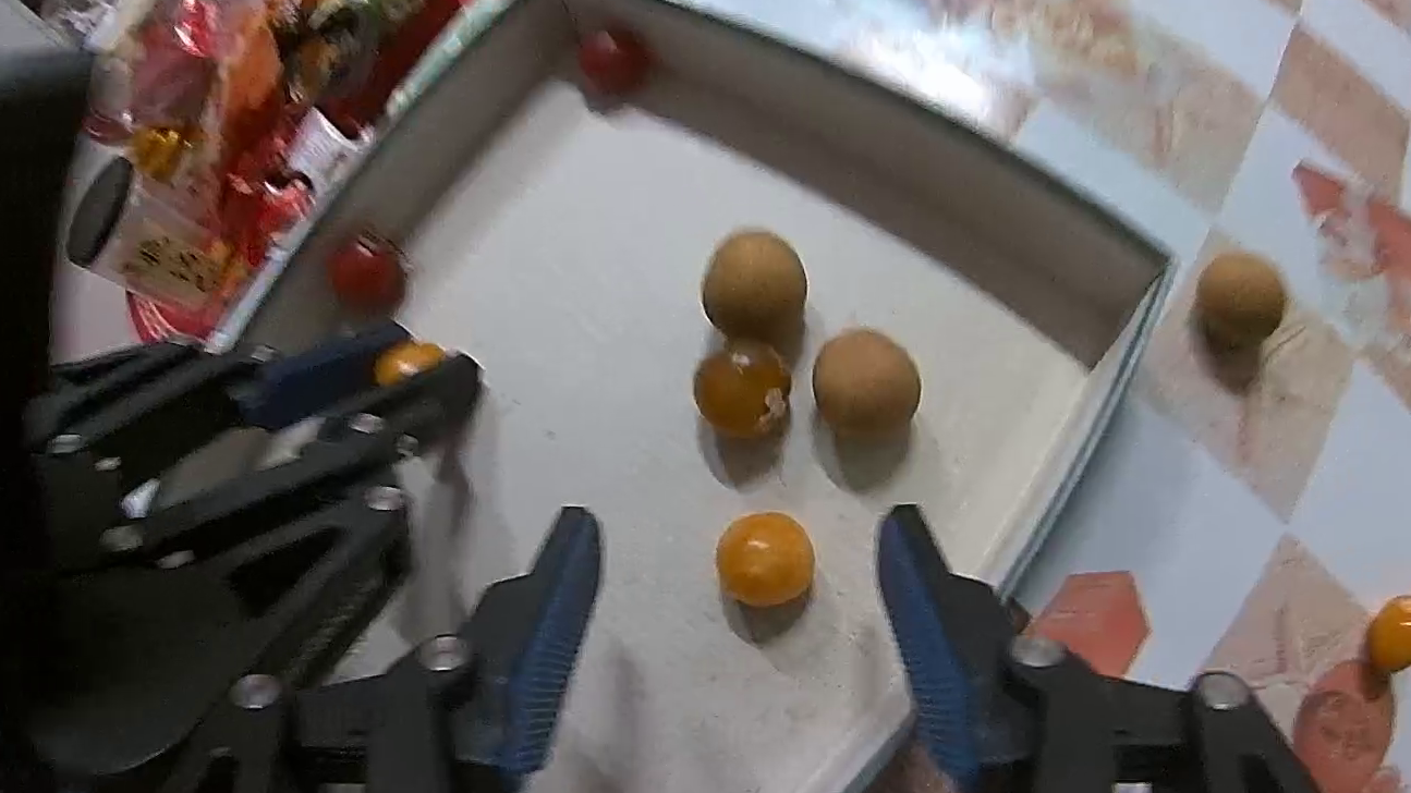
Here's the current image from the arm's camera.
**Question:** Given that the loose longan won't move, must the dark orange tomato at (743,388) go left or right to reach it?
**Answer:** Right.

**Question:** Is the dark orange tomato at (743,388) narrow enough to go between the gripper's fingers at their full opening of 2.1 inches? Yes or no?
**Answer:** Yes.

